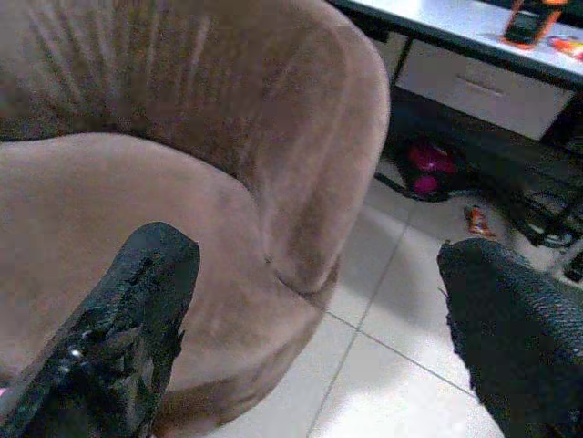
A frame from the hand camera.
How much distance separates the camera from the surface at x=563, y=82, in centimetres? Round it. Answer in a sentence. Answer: Measured from the camera, the surface at x=563, y=82 is 66 cm away.
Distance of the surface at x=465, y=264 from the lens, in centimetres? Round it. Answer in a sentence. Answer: The distance from the camera to the surface at x=465, y=264 is 9 cm.
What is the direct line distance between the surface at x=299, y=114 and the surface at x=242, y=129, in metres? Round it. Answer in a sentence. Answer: The distance from the surface at x=299, y=114 to the surface at x=242, y=129 is 0.17 m.
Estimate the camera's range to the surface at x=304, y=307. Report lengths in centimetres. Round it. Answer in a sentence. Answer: The z-distance from the camera to the surface at x=304, y=307 is 61 cm.
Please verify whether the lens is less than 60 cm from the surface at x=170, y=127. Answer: No
